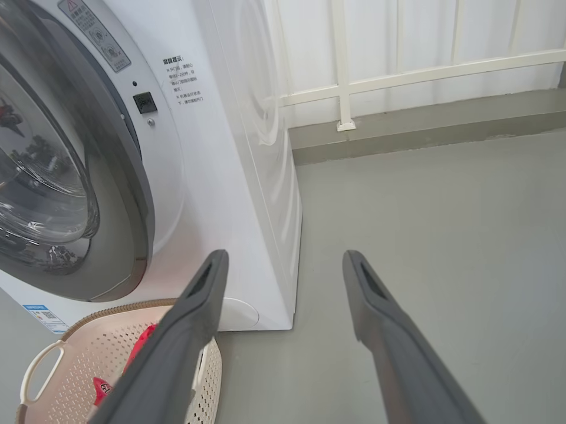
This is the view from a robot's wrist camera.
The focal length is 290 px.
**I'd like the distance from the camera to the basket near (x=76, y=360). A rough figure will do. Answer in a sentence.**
I'd estimate 49 cm.

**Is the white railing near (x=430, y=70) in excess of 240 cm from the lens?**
no

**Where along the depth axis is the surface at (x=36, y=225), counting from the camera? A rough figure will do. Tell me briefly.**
43 cm, roughly.

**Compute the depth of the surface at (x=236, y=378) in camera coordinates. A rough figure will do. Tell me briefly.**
Depth: 50 cm.

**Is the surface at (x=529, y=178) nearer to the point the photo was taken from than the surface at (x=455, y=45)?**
yes

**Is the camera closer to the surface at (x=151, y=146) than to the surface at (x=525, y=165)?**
yes

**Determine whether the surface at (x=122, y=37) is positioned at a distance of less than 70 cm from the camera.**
yes

